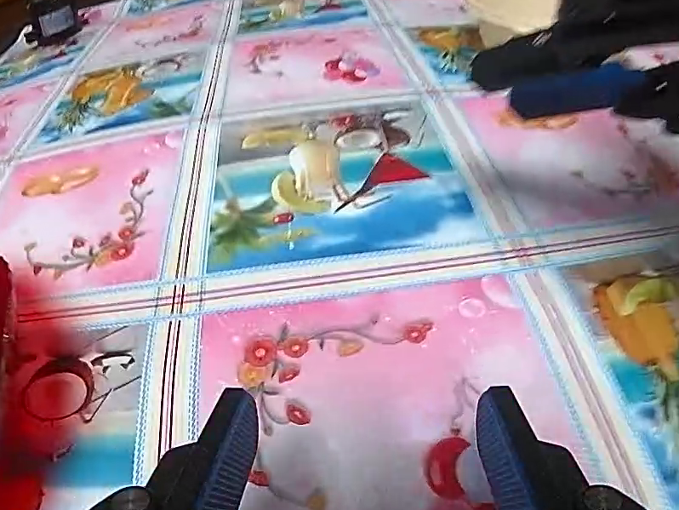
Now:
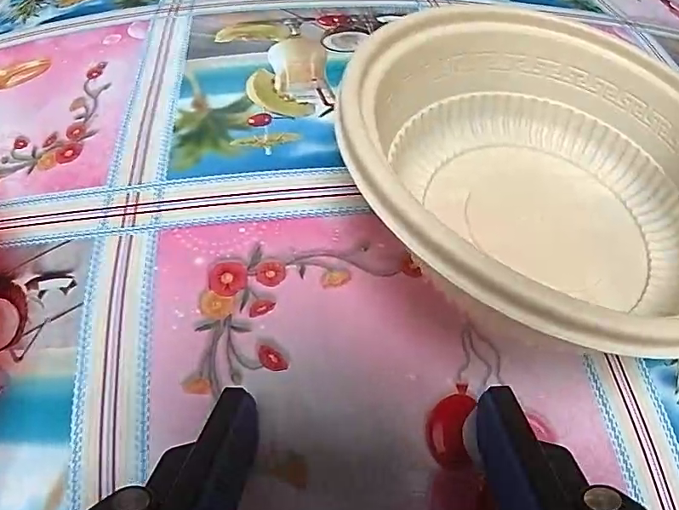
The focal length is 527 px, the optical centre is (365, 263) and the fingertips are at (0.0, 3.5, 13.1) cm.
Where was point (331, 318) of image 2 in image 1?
[346, 380]
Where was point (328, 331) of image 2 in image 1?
[343, 391]
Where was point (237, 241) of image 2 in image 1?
[268, 322]
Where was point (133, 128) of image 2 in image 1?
[176, 229]
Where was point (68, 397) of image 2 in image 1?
[130, 450]
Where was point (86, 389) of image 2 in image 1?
[145, 444]
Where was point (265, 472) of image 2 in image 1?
[292, 502]
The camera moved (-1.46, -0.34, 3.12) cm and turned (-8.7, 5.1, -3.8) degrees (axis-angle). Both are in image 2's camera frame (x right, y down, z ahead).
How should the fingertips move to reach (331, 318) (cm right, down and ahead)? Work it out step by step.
Match in image 1: (346, 380)
Lens distortion: small
Corrected for the turn = (346, 380) rotated by (8.7, -5.1, 3.8) degrees = (295, 296)
Parallax in x = 295 - 331 = -36 px
Pixels from centre = 295 - 365 = -70 px
Depth = (focal length × move right - pixels from centre × move ahead) / parallax = (527 × (-1.46) - (-70) × 3.12) / (-36) = (-769.42 - (-218.4)) / (-36) = -551.02 / (-36) = 15.3 cm
Right of the camera = (x - centre x) × depth / focal length = (331 - 365) × 15.3 / 527 = -1.0 cm
Down from the camera = (y - centre y) × depth / focal length = (318 - 263) × 15.3 / 527 = 1.6 cm
Offset = (right, down, depth) - fingertips = (-1.0, 1.6, 15.3) - (0.0, 3.5, 13.1) = (-1.0, -1.9, 2.2) cm
Between the fingers? no
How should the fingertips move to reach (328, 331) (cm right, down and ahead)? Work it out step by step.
Match in image 1: (343, 391)
Lens distortion: small
Corrected for the turn = (343, 391) rotated by (8.7, -5.1, 3.8) degrees = (291, 306)
Parallax in x = 291 - 328 = -37 px
Pixels from centre = 291 - 365 = -74 px
Depth = (focal length × move right - pixels from centre × move ahead) / parallax = (527 × (-1.46) - (-74) × 3.12) / (-37) = (-769.42 - (-230.88)) / (-37) = -538.54 / (-37) = 14.6 cm
Right of the camera = (x - centre x) × depth / focal length = (328 - 365) × 14.6 / 527 = -1.0 cm
Down from the camera = (y - centre y) × depth / focal length = (331 - 263) × 14.6 / 527 = 1.9 cm
Offset = (right, down, depth) - fingertips = (-1.0, 1.9, 14.6) - (0.0, 3.5, 13.1) = (-1.0, -1.6, 1.5) cm
Between the fingers? no
